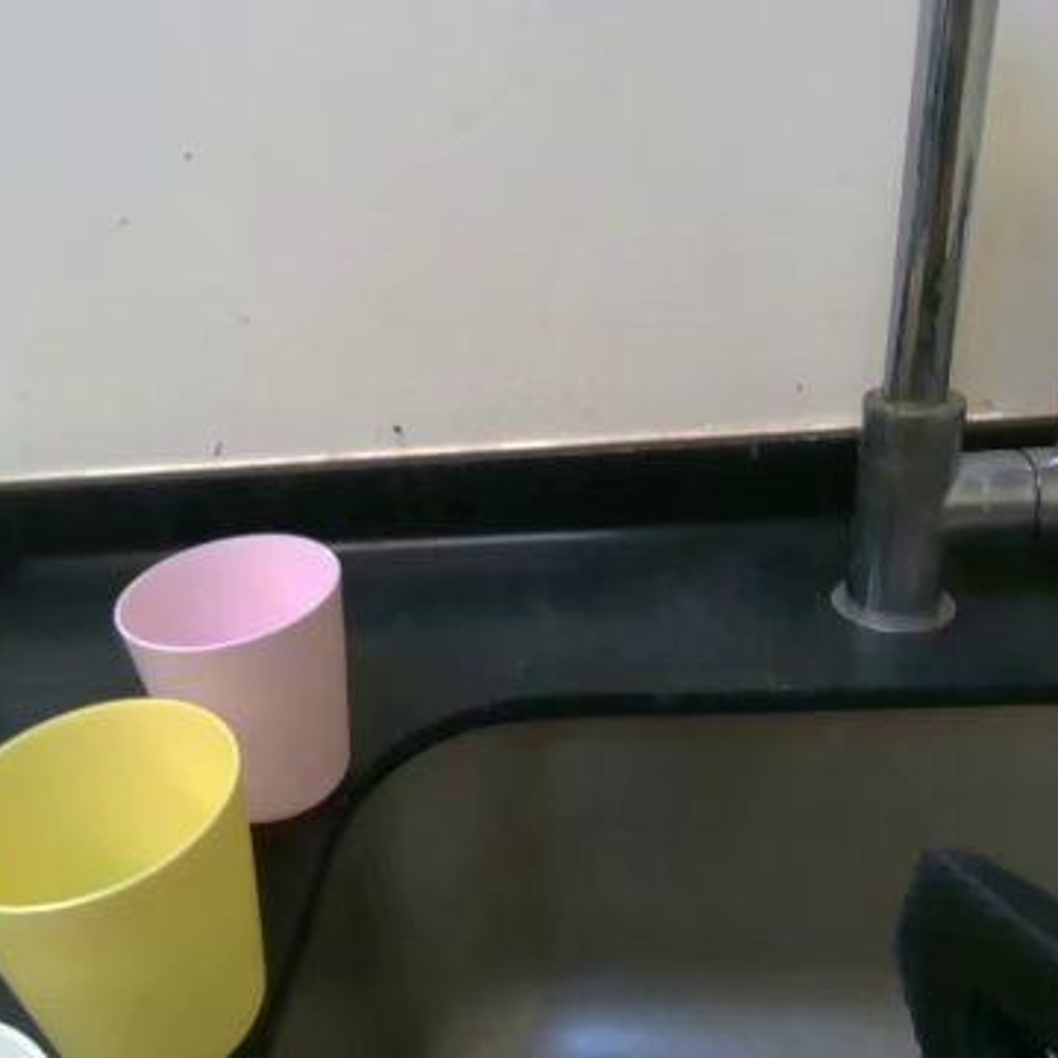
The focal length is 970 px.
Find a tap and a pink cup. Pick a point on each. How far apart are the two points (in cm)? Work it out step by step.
Tap: pixel (930, 489), depth ≈ 36.8 cm
Pink cup: pixel (233, 615), depth ≈ 35.3 cm
Gap across the image ≈ 26.8 cm
Depth gap = 36.8 − 35.3 = 1.5 cm
Total distance = √(gap across the image² + depth gap²) = √(26.8² + 1.5²) = 26.8 cm
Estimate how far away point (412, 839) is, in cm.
36.5
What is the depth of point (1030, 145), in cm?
41.8
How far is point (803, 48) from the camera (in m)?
0.41
